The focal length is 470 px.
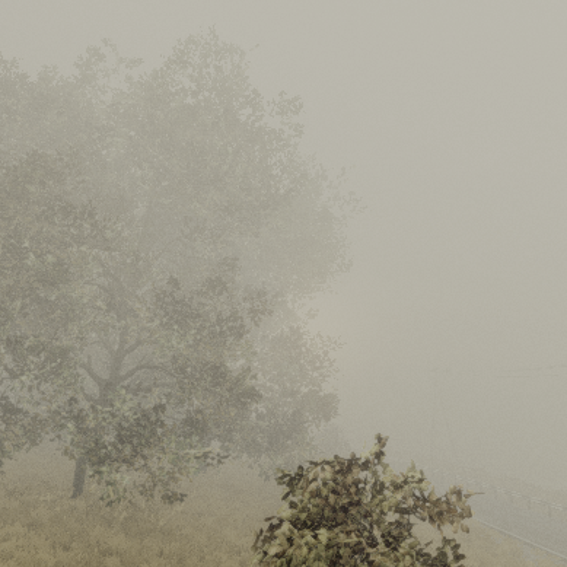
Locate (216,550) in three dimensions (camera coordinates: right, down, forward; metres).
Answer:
(-1.79, 7.14, 13.20)

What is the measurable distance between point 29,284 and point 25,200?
2.59 metres

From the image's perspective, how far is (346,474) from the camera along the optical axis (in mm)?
7490

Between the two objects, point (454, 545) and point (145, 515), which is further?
point (145, 515)

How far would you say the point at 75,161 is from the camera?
14279 mm

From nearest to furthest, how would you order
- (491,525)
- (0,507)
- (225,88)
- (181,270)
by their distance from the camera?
1. (0,507)
2. (225,88)
3. (181,270)
4. (491,525)

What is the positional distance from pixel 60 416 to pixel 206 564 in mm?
6739

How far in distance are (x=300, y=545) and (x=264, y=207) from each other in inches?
518

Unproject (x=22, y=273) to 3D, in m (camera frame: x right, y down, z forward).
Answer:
(-7.97, -0.39, 14.51)

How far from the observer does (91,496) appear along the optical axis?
54.2 feet

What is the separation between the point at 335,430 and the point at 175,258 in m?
24.3

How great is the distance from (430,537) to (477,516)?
954 centimetres

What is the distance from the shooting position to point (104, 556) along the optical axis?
40.5 ft

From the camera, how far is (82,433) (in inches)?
553

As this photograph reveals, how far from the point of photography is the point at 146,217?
19.3 meters

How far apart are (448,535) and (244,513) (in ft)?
25.8

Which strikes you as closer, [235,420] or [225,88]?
[225,88]

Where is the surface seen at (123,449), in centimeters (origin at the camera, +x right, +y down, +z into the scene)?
(-437, 447, 1325)

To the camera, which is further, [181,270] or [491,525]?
[491,525]

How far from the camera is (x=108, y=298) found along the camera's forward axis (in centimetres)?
1636

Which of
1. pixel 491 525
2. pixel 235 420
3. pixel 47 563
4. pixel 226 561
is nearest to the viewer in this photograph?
pixel 47 563

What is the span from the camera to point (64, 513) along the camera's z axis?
46.7ft
